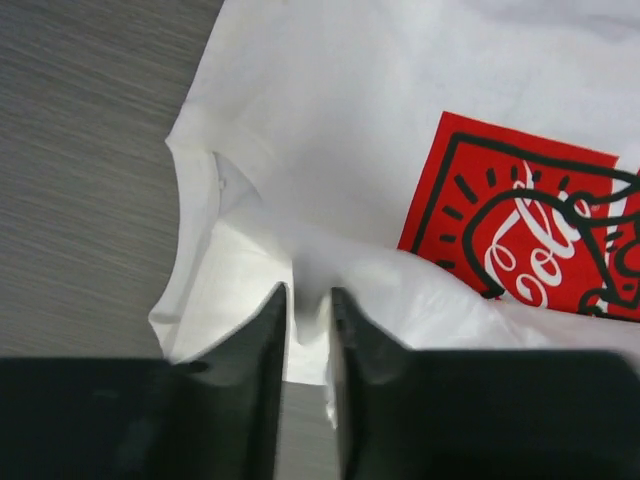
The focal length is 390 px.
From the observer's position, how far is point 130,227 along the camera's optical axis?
0.291 m

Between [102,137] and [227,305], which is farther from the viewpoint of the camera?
[227,305]

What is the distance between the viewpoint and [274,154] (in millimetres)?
272

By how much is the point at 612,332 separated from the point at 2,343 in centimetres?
50.7

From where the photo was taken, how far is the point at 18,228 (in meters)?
0.290

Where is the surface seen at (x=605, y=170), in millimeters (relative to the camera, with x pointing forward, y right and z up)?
(277, 203, 51)

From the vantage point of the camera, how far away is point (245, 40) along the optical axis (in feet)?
0.806

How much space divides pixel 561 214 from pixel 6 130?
397 mm

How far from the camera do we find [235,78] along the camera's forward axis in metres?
0.254

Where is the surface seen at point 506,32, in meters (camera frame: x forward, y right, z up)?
(0.245, 0.117, 0.132)

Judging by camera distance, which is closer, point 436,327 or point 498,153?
point 498,153

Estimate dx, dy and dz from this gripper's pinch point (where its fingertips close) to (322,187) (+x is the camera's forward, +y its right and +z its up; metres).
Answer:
(0.132, 0.004, 0.057)

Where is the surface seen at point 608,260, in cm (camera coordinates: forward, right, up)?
(30.4, 22.5, -1.4)

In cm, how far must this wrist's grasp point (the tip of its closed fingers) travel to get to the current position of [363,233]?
15.2

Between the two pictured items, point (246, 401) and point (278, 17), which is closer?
point (246, 401)

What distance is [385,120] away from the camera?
26.5cm

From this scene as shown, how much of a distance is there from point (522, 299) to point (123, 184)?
0.319 meters

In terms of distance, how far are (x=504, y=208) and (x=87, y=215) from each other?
307 millimetres

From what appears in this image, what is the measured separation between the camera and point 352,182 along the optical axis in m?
0.280

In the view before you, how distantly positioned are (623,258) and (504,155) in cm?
13.4

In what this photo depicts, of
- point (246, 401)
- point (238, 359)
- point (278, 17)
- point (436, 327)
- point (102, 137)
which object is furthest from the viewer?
point (436, 327)

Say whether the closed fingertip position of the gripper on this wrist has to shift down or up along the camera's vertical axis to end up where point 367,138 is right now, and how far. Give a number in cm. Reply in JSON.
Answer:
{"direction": "up", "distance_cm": 8.9}

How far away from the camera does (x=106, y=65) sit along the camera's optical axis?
250mm

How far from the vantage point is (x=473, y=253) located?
30.0 centimetres

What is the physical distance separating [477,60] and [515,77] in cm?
2.8

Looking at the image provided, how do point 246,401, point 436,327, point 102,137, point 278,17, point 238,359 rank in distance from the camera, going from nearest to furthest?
point 246,401
point 238,359
point 278,17
point 102,137
point 436,327

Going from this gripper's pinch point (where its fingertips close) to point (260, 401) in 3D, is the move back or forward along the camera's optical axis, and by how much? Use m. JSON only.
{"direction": "back", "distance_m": 0.103}
